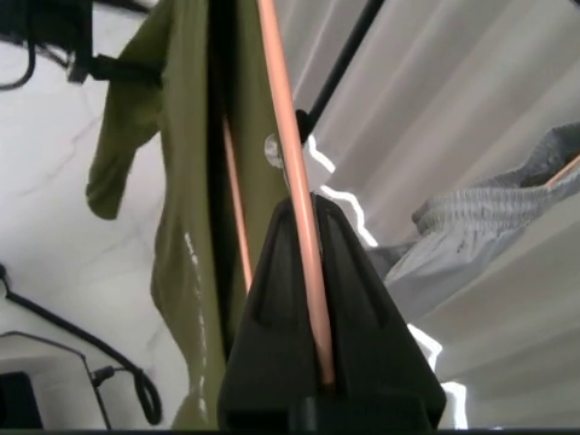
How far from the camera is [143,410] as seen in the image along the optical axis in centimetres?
98.3

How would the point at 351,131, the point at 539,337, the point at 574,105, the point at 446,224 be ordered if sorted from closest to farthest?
the point at 446,224 → the point at 574,105 → the point at 539,337 → the point at 351,131

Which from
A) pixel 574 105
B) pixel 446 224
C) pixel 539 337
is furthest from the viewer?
pixel 539 337

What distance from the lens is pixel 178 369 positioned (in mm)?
1082

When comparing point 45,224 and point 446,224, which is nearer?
point 446,224

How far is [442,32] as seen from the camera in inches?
43.19

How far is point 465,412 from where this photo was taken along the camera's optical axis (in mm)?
1370

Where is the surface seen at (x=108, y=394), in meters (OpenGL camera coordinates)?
(-0.470, -0.458, -0.968)

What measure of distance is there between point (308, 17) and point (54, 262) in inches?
48.41

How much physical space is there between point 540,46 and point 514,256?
0.533 m

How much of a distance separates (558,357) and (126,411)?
3.791ft

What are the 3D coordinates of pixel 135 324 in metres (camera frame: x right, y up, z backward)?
(-0.448, -0.311, -1.099)

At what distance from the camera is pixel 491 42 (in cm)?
100.1

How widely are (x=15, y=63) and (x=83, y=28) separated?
4.424 ft

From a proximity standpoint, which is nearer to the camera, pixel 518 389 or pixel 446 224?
pixel 446 224

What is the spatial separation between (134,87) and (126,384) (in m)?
0.864

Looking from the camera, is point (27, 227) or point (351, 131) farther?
point (351, 131)

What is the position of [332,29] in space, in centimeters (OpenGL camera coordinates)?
(15.3, 68.0, -140.2)

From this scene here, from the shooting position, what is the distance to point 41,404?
72.3cm

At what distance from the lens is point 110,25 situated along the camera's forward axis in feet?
5.595

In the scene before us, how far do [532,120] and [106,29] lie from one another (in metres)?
1.695

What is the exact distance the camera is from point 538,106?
0.956 metres

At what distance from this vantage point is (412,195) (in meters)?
1.344
